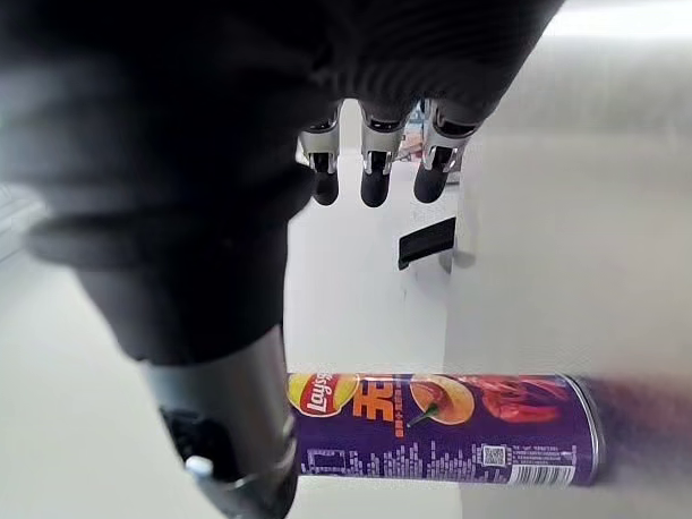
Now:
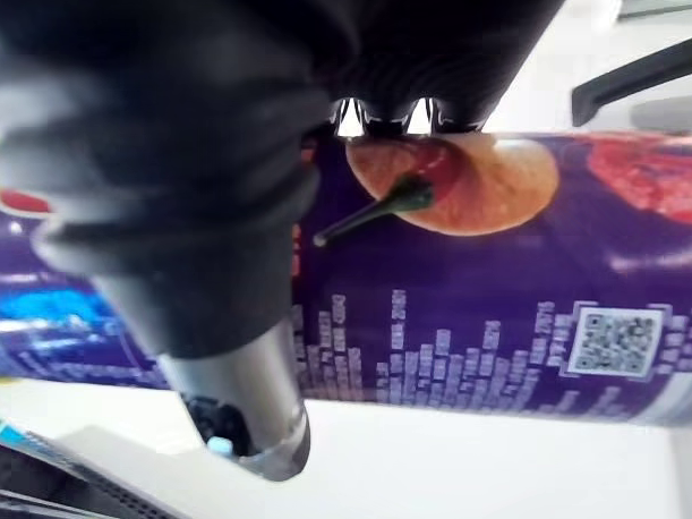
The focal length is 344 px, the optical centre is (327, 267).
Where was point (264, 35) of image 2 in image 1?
on the gripper
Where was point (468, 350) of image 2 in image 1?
moved
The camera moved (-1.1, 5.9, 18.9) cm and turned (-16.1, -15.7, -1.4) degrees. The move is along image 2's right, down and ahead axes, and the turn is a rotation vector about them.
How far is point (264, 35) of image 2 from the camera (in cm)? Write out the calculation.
In image 1: it moves with the camera, so can't triangulate
Depth by eye ≈ 4.4 cm
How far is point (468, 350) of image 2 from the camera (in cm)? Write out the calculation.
In image 1: it moved, so can't triangulate
Depth by eye ≈ 7.9 cm
